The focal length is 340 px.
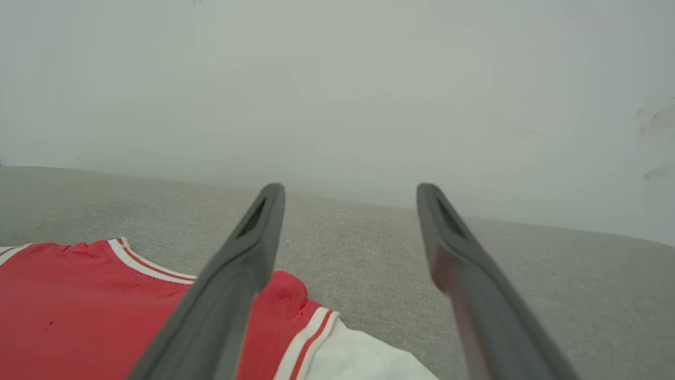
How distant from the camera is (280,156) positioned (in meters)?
0.629

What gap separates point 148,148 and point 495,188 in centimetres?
68.3

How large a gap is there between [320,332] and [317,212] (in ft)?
0.612

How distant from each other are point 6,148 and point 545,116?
1182mm

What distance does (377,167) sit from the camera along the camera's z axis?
0.595 m

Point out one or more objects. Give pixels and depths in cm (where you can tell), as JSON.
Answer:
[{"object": "pale wall", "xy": [348, 54], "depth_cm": 52.2}, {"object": "garment", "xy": [48, 327]}]

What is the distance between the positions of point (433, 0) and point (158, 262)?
1.582 feet

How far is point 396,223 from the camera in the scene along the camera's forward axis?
38.5 centimetres

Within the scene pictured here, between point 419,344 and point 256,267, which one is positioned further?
point 419,344

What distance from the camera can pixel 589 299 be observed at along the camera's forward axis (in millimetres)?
280

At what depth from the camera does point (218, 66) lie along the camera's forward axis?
579mm

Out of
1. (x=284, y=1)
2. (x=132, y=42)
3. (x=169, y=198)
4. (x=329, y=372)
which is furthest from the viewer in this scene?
(x=132, y=42)

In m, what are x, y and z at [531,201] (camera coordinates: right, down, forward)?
(0.332, 0.019, 0.557)

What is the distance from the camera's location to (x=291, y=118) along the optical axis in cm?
59.0

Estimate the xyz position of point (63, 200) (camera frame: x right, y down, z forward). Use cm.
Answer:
(-34.9, 1.4, 42.0)

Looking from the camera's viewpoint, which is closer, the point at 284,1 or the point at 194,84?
the point at 284,1

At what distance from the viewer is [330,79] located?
54.5 centimetres

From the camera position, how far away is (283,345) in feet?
0.733
